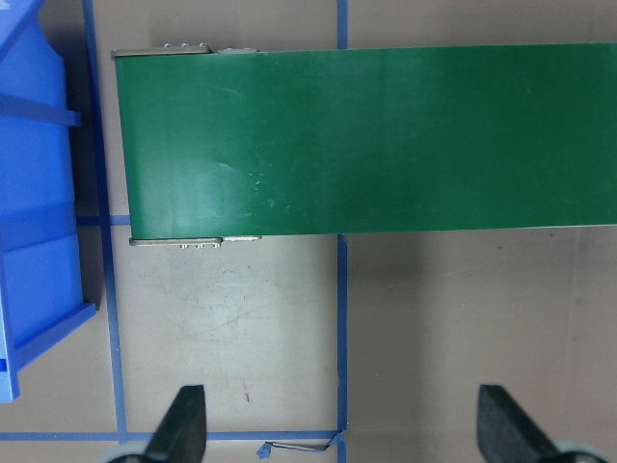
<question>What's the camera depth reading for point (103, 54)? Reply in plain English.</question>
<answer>The range from the camera to point (103, 54) is 42.8 cm.</answer>
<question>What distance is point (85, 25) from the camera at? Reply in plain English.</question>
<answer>The z-distance from the camera to point (85, 25) is 42.4 cm.</answer>
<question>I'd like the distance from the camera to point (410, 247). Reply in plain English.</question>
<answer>From where the picture was taken, point (410, 247) is about 45.7 cm away.</answer>
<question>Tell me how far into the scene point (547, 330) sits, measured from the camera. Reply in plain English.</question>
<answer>Point (547, 330) is at a depth of 47.1 cm.</answer>
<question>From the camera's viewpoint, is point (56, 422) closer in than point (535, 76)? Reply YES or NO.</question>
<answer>NO</answer>
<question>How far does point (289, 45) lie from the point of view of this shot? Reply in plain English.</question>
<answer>Point (289, 45) is at a depth of 42.7 cm.</answer>
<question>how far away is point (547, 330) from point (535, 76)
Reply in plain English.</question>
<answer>distance from point (535, 76) to point (547, 330) is roughly 26.2 cm</answer>
